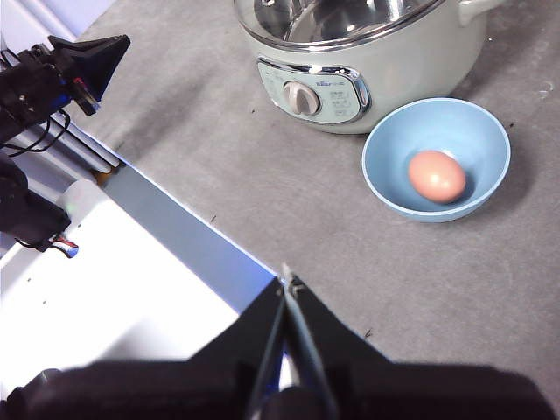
**Find the true width of the egg.**
5.4 cm

**Which is closer: the lid, the egg?**
The egg

**Give the 3D distance separating the egg seen at x=436, y=175 and the lid seen at x=313, y=25.**
23.3 cm

